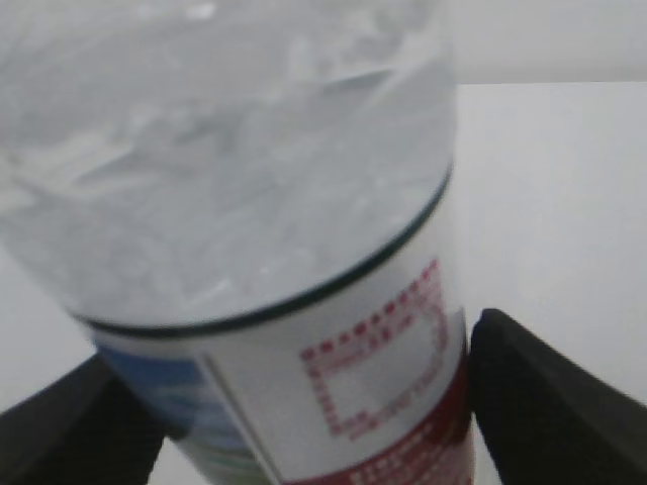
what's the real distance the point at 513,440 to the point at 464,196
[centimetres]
Straight line: 18.5 cm.

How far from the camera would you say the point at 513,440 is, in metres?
Estimated at 0.087 m.

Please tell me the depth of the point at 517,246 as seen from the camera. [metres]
Close to 0.225 m.

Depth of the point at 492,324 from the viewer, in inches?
Its depth is about 3.8 in.

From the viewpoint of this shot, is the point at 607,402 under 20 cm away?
Yes.

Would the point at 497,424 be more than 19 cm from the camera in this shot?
No.

